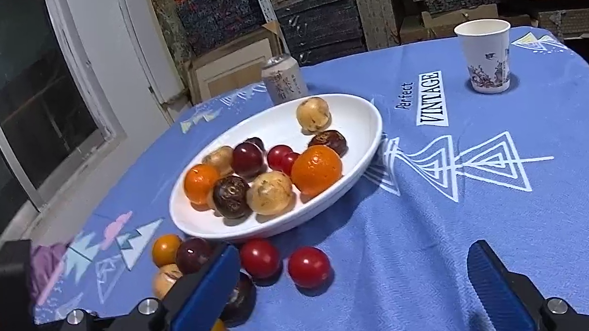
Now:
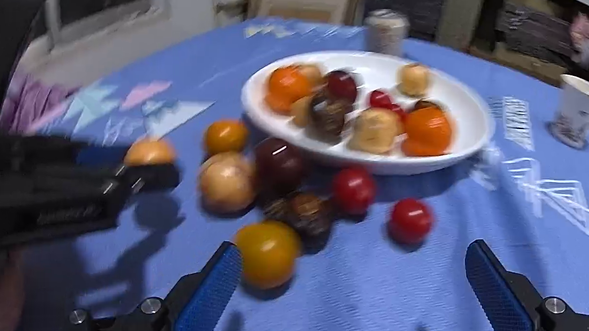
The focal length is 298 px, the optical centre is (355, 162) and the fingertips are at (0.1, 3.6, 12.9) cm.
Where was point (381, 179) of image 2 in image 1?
[290, 233]
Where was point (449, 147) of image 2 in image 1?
[339, 174]
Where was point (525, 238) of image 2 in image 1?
[430, 239]
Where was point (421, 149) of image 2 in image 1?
[312, 190]
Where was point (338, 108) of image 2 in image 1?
[237, 186]
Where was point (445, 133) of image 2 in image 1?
[327, 165]
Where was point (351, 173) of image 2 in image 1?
[252, 244]
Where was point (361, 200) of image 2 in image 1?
[268, 263]
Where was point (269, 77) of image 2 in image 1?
[184, 181]
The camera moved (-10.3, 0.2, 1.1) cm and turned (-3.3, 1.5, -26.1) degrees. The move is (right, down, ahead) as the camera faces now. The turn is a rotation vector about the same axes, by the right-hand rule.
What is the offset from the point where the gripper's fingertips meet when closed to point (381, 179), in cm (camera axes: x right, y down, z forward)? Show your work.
In image 1: (290, 233)
Lens distortion: small
Corrected for the turn = (290, 233) rotated by (3.3, -1.5, 26.1) degrees = (262, 179)
Shift in x = 262 - 381 = -119 px
Pixels from centre = 262 - 355 = -93 px
Depth = (focal length * move right - pixels from centre * move ahead) / shift = (298 * (-10.3) - (-93) * 1.1) / (-119) = (-3069.4 - (-102.3)) / (-119) = -2967.1 / (-119) = 24.9 cm
Right of the camera = (x - centre x) * depth / focal length = (381 - 355) * 24.9 / 298 = 2.2 cm
Down from the camera = (y - centre y) * depth / focal length = (179 - 162) * 24.9 / 298 = 1.4 cm
From the fingertips = (right, down, depth) - fingertips = (2.2, 1.4, 24.9) - (0.1, 3.6, 12.9) = (2.1, -2.2, 12.0) cm
Would the fingertips close on that exact spot? no
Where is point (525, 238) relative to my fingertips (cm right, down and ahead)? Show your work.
In image 1: (430, 239)
Lens distortion: too large to triangulate
Estimated depth ~ 19.1 cm
Right of the camera ~ 12.7 cm
Down from the camera ~ 5.7 cm
From the fingertips = (right, down, depth) - fingertips = (12.7, 5.7, 19.1) - (0.1, 3.6, 12.9) = (12.6, 2.1, 6.2) cm
Would the fingertips close on that exact spot? no
